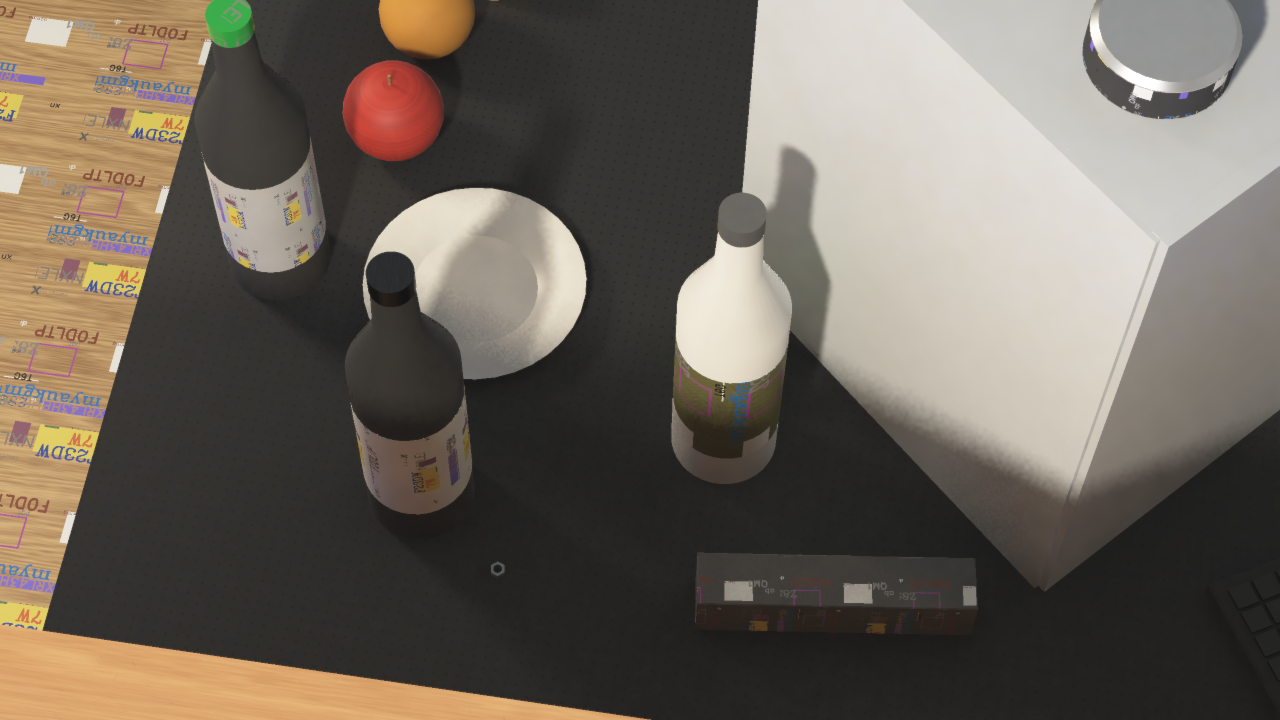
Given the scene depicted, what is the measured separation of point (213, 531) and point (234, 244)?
209 mm

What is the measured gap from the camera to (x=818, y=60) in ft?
5.293

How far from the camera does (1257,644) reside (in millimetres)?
1767

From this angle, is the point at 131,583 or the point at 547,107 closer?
the point at 131,583

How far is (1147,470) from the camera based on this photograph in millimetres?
1742

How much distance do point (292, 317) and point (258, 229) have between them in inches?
3.97

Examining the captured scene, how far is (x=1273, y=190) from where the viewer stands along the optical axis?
145.5 centimetres

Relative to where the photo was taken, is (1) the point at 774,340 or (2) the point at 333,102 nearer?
(1) the point at 774,340

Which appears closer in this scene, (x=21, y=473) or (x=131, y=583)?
(x=131, y=583)

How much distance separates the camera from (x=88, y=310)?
8.789 ft

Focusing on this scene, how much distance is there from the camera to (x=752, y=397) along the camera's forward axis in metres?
1.732

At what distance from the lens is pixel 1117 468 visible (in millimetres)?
1683

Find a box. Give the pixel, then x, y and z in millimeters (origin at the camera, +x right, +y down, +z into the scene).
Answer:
(835, 593), at (133, 159, 1750)

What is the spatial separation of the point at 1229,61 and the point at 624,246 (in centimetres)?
62.1

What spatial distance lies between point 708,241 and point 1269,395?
0.428 m

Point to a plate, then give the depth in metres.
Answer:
[490, 275], 1.918 metres

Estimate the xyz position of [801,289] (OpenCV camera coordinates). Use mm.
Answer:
(116, -51, 1842)

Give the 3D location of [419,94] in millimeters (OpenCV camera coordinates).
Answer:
(-165, -199, 1924)

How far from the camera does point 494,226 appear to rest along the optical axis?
76.19 inches
